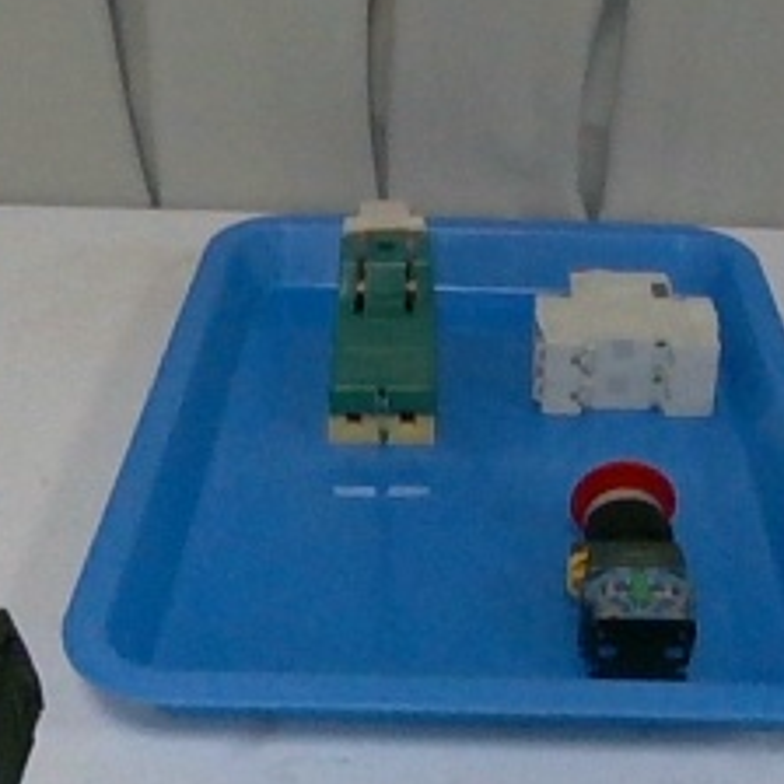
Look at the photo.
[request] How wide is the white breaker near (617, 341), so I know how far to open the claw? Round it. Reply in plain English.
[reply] The physical width of the white breaker near (617, 341) comes out to 8 cm.
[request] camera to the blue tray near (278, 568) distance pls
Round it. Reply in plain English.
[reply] The distance from the camera to the blue tray near (278, 568) comes out to 51 cm.
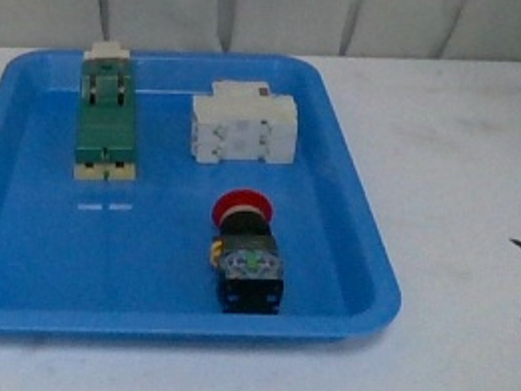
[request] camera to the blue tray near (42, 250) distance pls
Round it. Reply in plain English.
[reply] The distance from the camera to the blue tray near (42, 250) comes out to 51 cm.
